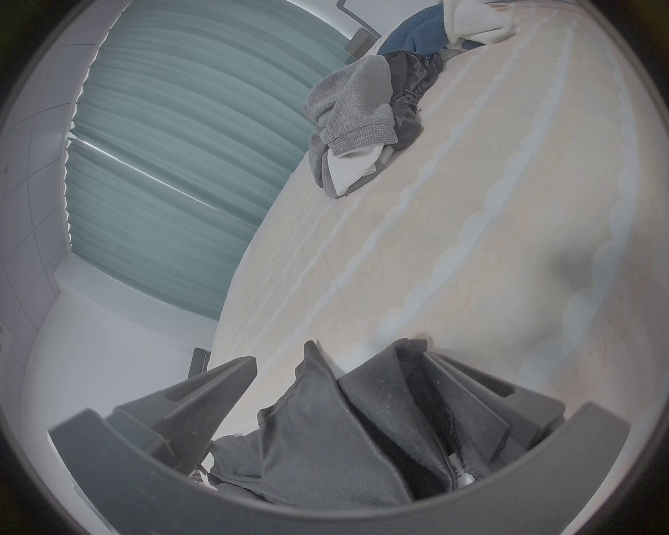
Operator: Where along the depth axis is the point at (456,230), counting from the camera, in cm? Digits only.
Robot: 10.6
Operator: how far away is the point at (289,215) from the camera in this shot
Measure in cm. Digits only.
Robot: 53.4
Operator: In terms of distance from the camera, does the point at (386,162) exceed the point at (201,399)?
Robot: Yes.
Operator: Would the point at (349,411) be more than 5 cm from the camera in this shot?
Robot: Yes.
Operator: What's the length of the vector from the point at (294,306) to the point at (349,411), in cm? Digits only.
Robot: 16.6
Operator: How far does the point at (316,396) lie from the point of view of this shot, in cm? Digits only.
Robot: 14.0
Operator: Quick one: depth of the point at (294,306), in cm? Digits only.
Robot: 25.0
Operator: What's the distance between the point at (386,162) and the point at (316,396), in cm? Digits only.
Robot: 27.2
